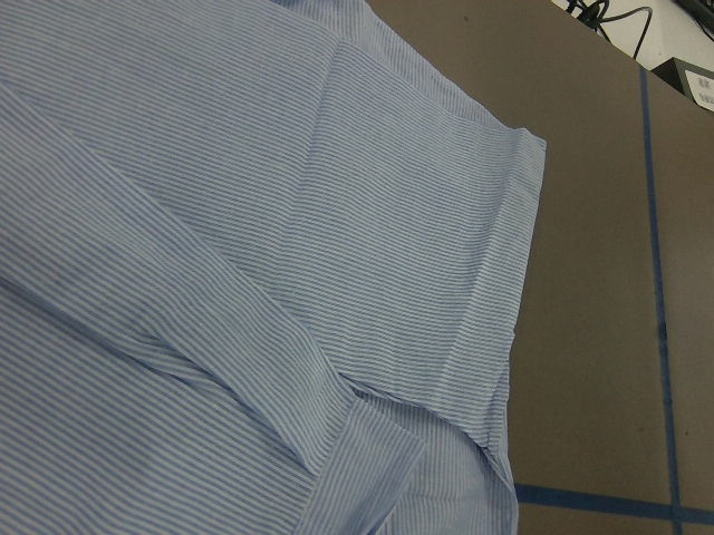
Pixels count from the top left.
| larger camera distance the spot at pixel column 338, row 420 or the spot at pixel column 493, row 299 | The spot at pixel column 493, row 299. |
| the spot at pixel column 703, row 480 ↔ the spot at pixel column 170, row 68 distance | 429 mm. |
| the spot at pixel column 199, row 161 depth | 250 mm. |
